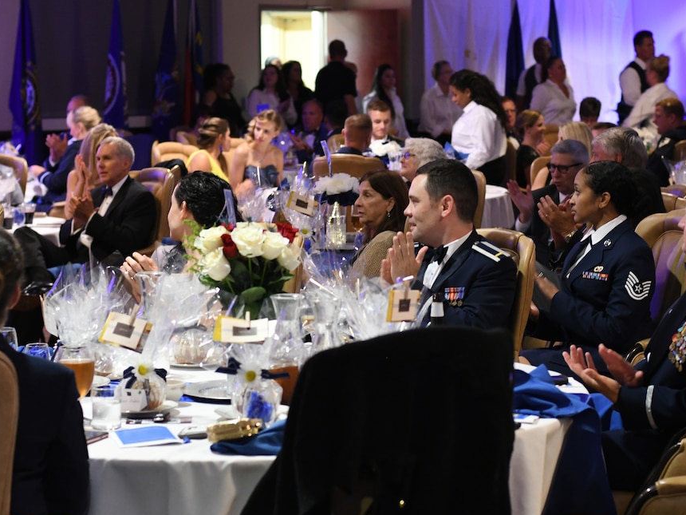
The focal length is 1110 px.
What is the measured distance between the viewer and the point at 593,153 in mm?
6004

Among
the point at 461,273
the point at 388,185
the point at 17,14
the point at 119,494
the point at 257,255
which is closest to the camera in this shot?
the point at 119,494

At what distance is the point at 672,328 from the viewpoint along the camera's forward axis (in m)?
3.17

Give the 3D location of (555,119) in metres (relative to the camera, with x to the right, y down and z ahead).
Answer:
(2.57, -1.67, 13.40)

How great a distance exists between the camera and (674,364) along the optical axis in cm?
309

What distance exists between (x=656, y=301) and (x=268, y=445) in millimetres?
2504

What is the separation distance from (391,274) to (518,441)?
0.97 m

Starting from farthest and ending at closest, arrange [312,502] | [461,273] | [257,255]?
[461,273], [257,255], [312,502]

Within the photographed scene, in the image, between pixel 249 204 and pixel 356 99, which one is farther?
pixel 356 99

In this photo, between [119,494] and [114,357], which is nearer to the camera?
[119,494]

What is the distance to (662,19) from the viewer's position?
51.0ft

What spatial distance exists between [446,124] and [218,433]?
11.0 meters

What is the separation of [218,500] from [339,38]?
12.6 m

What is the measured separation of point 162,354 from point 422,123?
420 inches

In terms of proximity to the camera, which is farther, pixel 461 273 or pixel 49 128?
pixel 49 128

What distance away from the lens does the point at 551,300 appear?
13.8 feet

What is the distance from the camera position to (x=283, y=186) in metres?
5.69

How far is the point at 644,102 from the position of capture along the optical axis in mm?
12634

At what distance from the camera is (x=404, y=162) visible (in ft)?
22.4

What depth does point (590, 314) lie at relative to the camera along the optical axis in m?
4.04

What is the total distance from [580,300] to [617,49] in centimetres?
1253

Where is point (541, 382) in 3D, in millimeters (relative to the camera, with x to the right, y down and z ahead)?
(519, 326, 2901)

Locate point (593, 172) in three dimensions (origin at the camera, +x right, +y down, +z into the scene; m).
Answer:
(0.98, -0.33, 4.31)
